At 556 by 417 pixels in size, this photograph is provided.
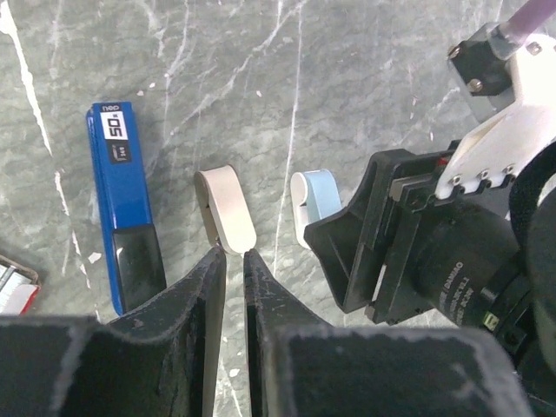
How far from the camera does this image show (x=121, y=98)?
0.852ft

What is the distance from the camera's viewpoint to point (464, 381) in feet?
0.105

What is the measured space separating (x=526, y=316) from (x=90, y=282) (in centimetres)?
24.9

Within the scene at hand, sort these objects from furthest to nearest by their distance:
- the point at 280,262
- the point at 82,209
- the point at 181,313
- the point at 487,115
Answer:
the point at 280,262 → the point at 82,209 → the point at 487,115 → the point at 181,313

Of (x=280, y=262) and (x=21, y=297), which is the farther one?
(x=280, y=262)

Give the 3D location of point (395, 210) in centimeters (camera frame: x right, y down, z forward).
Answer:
(5.7, 0.1, 18.9)

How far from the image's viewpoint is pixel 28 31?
0.234 metres

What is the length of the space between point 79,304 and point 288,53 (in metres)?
0.255

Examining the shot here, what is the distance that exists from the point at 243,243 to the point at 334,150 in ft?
0.432

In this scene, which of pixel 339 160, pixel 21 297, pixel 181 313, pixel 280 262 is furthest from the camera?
pixel 339 160

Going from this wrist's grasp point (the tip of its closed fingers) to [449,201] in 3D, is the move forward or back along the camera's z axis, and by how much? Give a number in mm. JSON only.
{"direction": "forward", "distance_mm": 34}

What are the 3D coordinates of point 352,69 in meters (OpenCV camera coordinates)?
(0.067, -0.125, 0.345)

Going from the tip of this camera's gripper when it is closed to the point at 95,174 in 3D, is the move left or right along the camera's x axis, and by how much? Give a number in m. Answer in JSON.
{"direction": "left", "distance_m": 0.105}

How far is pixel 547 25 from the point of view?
466 mm

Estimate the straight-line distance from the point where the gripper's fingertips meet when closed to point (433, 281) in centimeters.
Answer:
10.2

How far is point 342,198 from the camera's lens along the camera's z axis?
0.342 m

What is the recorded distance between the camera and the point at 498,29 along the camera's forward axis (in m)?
0.150

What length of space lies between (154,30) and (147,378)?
27.9cm

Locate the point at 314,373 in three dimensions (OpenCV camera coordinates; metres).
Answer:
(0.003, 0.014, 0.031)

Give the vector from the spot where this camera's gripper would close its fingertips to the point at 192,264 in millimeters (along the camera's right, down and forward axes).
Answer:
(-48, 25, 135)

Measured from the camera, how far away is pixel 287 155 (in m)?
0.318

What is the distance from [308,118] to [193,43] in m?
0.112

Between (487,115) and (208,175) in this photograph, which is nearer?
(487,115)

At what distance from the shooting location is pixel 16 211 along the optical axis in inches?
9.12

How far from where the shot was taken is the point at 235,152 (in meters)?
0.297

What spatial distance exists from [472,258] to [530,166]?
4.9 centimetres

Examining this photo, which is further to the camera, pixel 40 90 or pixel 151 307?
pixel 40 90
